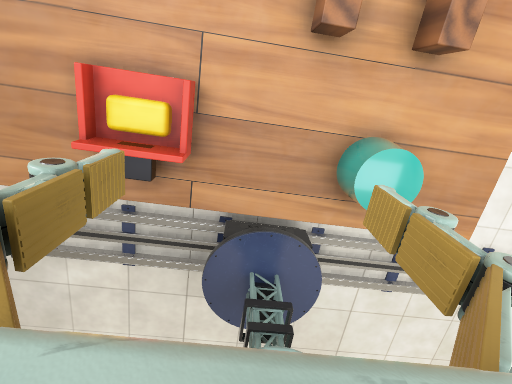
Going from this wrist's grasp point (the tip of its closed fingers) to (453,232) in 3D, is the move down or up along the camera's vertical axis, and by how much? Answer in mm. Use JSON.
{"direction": "down", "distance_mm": 23}

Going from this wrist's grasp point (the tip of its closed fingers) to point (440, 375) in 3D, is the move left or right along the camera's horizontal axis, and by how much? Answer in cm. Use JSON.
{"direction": "right", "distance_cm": 2.5}

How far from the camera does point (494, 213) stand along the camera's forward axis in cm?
134.1

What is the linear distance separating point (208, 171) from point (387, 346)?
1.736 meters

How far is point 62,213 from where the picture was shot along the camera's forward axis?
0.432 feet

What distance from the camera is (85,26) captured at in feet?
1.234

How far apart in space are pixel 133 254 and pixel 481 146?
1.359 metres

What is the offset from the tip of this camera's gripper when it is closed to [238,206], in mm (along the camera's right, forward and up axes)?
(-26, 278, -27)

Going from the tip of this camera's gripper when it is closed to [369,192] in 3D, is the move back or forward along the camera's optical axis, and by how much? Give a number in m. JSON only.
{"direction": "forward", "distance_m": 0.201}

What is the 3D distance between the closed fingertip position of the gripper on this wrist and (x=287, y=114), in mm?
260

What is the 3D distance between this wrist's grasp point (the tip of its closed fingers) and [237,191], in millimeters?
269

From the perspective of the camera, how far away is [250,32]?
1.264 ft

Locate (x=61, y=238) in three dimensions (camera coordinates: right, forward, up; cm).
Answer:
(-9.3, 13.2, -2.2)

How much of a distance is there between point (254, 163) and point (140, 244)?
41.55 inches

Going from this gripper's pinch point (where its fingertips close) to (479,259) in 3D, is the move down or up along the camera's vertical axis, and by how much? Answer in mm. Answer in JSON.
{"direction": "down", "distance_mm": 30}

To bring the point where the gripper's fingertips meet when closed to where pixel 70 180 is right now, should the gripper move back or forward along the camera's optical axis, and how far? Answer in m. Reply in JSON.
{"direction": "back", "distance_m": 0.067}

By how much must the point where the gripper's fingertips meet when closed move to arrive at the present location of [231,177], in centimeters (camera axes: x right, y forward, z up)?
(-3.7, 25.9, 2.2)

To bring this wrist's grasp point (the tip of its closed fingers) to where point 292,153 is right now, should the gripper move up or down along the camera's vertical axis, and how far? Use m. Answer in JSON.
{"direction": "up", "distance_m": 0.060}

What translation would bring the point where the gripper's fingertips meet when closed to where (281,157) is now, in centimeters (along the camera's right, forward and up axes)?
(4.6, 25.0, 5.4)

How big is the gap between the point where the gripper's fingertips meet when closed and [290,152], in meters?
0.262
